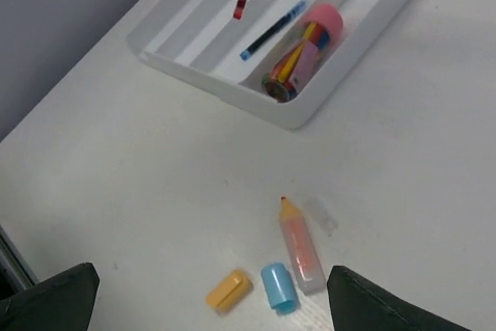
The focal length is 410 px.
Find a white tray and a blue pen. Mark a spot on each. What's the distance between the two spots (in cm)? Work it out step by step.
White tray: pixel (190, 37), depth ~ 60.4 cm
Blue pen: pixel (250, 51), depth ~ 53.8 cm
Gap in the image plane ~ 9.8 cm
Depth gap = 60.4 - 53.8 = 6.6 cm
Total distance = sqrt(gap in the image plane**2 + depth gap**2) = sqrt(9.8**2 + 6.6**2) = 11.8 cm
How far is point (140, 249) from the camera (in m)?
0.467
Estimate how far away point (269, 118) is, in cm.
47.4
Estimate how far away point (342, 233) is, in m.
0.382
